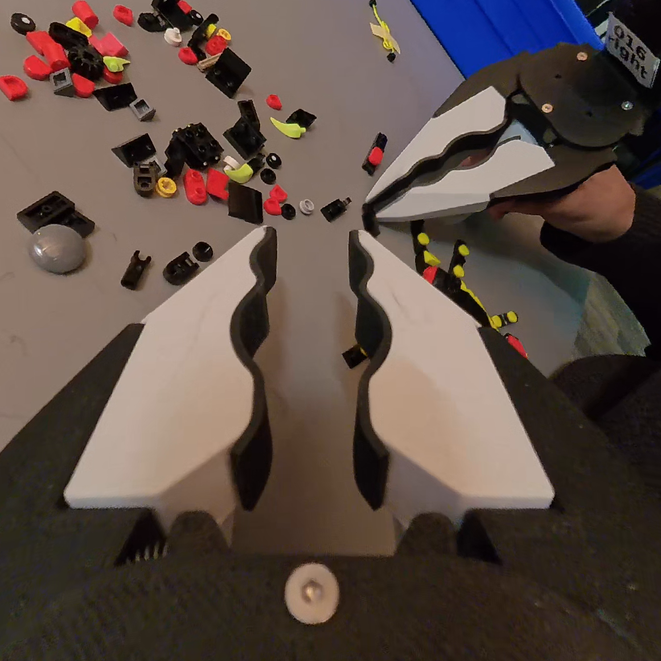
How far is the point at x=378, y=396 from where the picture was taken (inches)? 3.2
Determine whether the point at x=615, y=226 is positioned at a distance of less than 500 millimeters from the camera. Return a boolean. True
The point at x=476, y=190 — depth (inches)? 9.8
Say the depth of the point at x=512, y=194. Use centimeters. 24.5
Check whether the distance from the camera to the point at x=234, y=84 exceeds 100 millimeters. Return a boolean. True
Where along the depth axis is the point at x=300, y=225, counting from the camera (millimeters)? 225
